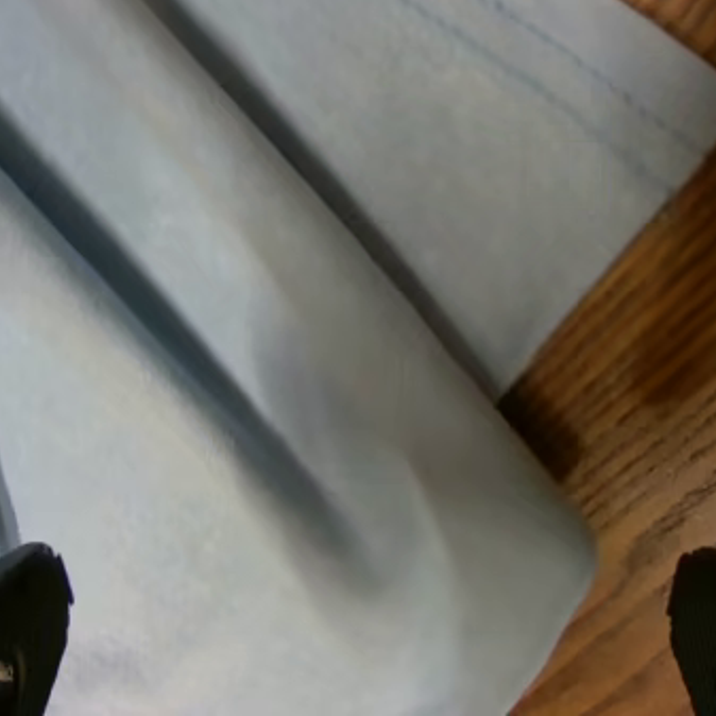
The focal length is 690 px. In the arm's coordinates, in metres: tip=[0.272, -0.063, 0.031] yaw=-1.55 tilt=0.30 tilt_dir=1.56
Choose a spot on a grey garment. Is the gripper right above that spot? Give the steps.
Grey garment: at (60, 336)
Where the gripper would land: (429, 439)
Offset right in the picture ≈ -0.077 m
Offset up in the picture ≈ 0.012 m
Picture right, in the arm's axes = (cos(yaw), sin(yaw)) = (cos(-1.55), sin(-1.55)) = (0.021, -1.000)
Picture up, in the arm's axes = (-sin(yaw), cos(yaw)) = (1.000, 0.021)
Move = offset right × picture right + offset up × picture up = -0.077 × (0.021, -1.000) + 0.012 × (1.000, 0.021) = (0.010, 0.077) m
Target = tip + move = (0.272, -0.063) + (0.010, 0.077) = (0.282, 0.014) m
Distance to move = √(0.010² + 0.077²) = 0.078 m
Lined up (within 0.02 m)? 0.078 ≥ 0.02, so no
